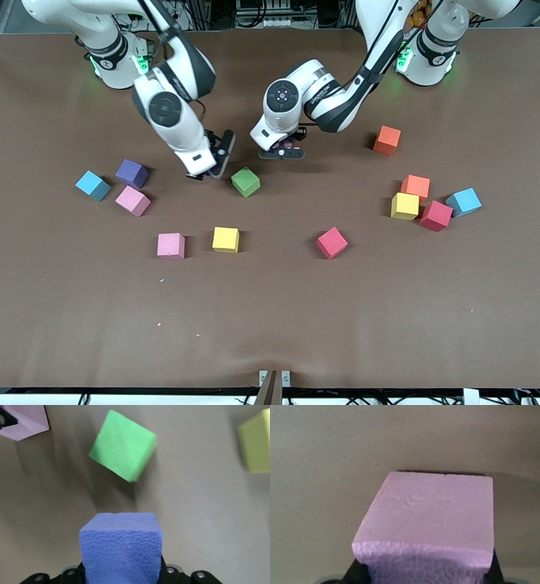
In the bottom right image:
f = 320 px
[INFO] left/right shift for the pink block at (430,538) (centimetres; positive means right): +0.3
